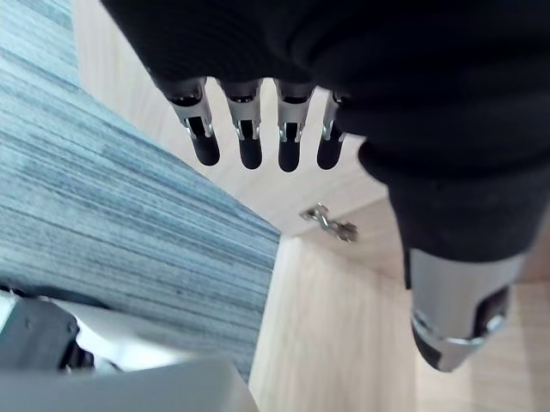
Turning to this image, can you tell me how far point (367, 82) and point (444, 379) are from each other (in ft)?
2.112

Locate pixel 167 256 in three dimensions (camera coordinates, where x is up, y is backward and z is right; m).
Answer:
(-0.074, -0.448, -0.199)

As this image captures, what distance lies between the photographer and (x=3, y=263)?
1.121ft

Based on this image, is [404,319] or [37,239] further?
[404,319]

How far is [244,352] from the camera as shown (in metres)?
0.465

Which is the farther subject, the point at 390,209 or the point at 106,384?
the point at 390,209

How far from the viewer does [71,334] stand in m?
0.309

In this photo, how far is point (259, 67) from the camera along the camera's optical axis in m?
0.067

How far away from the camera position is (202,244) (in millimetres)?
484

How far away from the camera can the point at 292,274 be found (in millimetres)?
488

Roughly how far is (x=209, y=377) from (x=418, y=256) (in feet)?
0.338

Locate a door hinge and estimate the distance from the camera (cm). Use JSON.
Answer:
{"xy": [328, 222], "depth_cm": 43.2}

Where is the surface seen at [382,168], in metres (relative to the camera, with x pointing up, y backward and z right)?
(0.009, -0.054, 0.021)

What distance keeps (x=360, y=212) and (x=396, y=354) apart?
0.356 meters

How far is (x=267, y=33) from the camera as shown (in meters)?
0.054

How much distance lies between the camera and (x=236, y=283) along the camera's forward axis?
1.625ft

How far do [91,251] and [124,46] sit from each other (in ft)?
0.947

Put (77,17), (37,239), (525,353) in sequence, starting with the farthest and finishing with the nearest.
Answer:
(525,353), (37,239), (77,17)
